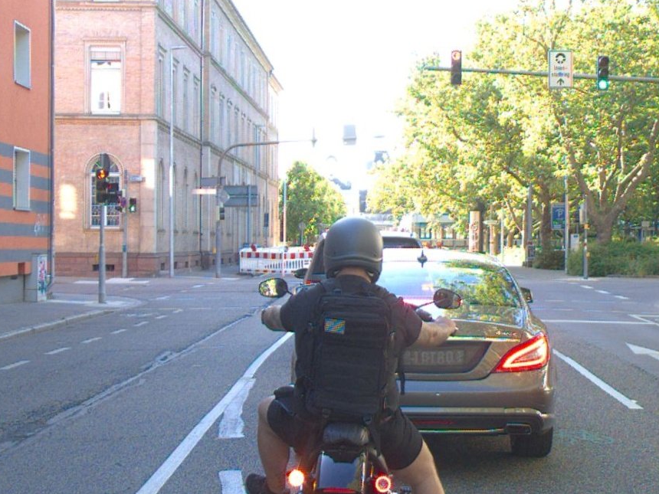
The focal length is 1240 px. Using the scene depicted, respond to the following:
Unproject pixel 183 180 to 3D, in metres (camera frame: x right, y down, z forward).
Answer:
(-6.46, -2.84, 55.59)

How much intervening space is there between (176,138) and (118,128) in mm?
5079

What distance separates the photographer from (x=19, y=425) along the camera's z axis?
1074 cm

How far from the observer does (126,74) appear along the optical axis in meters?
48.8

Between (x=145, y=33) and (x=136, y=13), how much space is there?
842mm

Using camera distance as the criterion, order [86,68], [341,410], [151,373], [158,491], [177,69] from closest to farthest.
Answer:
[341,410] < [158,491] < [151,373] < [86,68] < [177,69]

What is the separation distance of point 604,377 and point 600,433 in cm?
422

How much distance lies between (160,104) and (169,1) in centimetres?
423

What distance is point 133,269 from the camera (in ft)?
160

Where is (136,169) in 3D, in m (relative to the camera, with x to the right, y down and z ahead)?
(-7.48, -2.86, 48.72)

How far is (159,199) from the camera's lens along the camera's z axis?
162 ft

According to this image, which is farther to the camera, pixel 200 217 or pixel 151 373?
pixel 200 217

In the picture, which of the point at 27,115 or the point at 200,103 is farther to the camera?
the point at 200,103

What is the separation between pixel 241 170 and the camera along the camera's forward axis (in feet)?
243

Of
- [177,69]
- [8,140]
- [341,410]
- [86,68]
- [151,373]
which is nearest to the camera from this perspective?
[341,410]

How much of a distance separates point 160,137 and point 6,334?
2984 cm

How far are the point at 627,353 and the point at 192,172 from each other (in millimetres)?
42650

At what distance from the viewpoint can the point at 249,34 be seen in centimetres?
7541

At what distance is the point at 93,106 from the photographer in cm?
4911

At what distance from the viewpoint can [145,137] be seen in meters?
48.6

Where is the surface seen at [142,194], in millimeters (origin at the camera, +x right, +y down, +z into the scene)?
(-7261, -1937, 48675)

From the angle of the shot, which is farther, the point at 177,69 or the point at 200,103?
the point at 200,103

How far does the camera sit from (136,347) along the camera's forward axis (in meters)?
18.5
